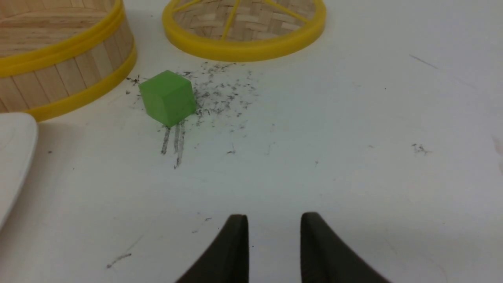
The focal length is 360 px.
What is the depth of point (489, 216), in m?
0.251
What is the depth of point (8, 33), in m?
0.430
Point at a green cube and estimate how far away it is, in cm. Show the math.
Location: (166, 92)
Edges: (157, 74), (180, 121)
Span in pixels = √((180 - 157)² + (121 - 74)²) = 52 px
True span ≈ 4.9 cm
Depth = focal length · true span / span in pixels = 360 · 4.9 / 52 = 33.9 cm
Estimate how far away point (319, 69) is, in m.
0.399
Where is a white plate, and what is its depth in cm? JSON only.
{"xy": [18, 124], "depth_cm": 30.8}
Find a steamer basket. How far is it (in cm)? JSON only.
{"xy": [68, 50], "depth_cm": 32.8}
